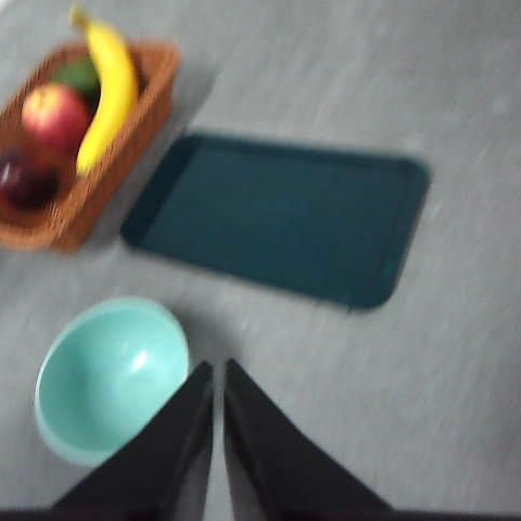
**Question:** in the photo, which way should the gripper shift sideways to get in line with the teal bowl at (111, 378)?
**Answer:** left

**Question:** Which direction in the image, down or up, should the dark flat tray at (279, 212) be moved toward the teal bowl at (111, 378)?
**Answer:** down

**Question:** Which way must the dark flat tray at (279, 212) move to reach the teal bowl at (111, 378), left or right?
**Answer:** left

